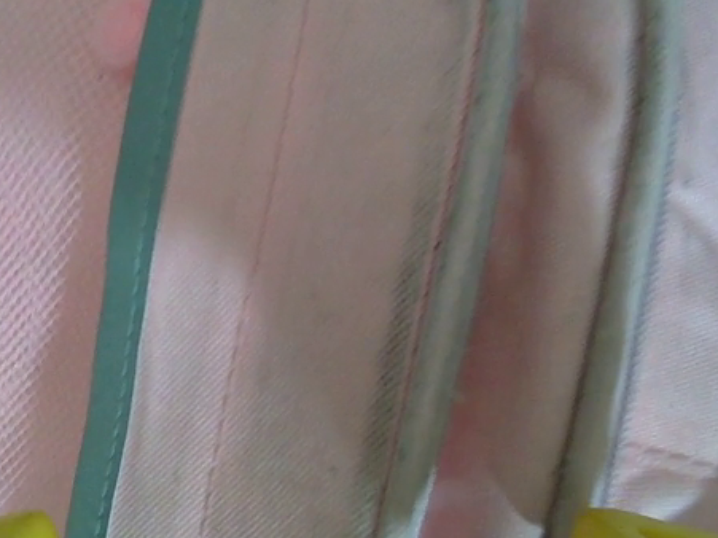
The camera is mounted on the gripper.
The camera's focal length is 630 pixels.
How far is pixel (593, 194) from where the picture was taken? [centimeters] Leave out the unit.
10.2

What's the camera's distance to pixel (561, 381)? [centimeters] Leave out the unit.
10.1

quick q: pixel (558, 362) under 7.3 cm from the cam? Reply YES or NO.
NO

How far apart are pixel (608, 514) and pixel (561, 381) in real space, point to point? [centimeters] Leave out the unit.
2.2

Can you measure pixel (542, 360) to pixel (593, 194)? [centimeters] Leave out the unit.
2.7

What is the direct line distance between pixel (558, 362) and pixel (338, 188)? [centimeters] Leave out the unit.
4.5

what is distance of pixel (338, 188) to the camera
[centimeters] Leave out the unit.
10.5

